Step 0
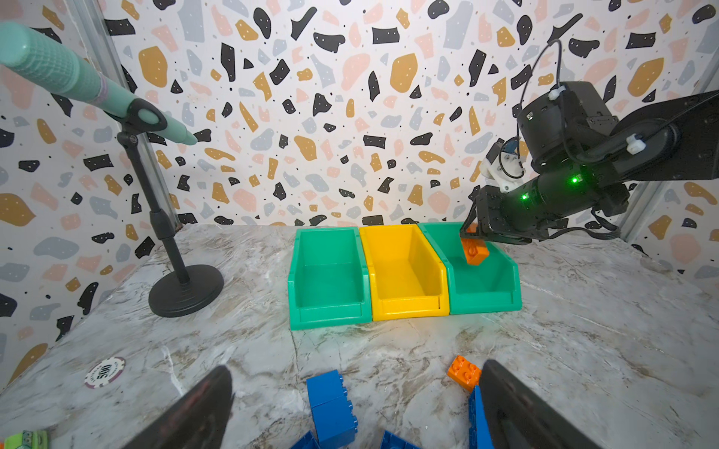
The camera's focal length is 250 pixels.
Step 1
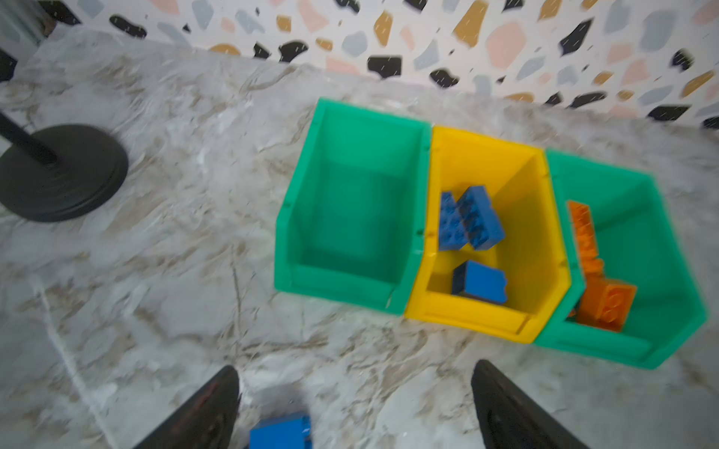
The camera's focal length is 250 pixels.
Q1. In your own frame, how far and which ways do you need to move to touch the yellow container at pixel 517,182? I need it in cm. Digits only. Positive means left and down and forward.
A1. (-18.1, -0.9, +21.2)

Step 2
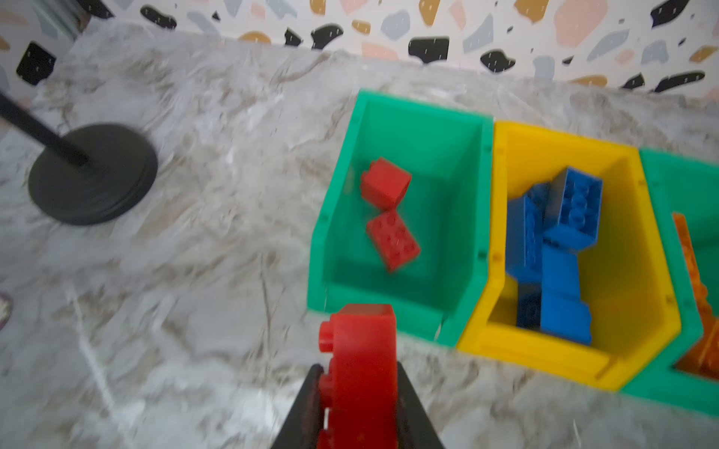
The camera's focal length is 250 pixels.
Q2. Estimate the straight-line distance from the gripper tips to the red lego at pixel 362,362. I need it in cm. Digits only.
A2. 2.5

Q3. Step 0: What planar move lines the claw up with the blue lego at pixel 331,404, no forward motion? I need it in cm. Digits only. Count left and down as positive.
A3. (+2.7, +19.1)

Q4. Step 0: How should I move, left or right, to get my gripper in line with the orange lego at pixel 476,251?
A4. right

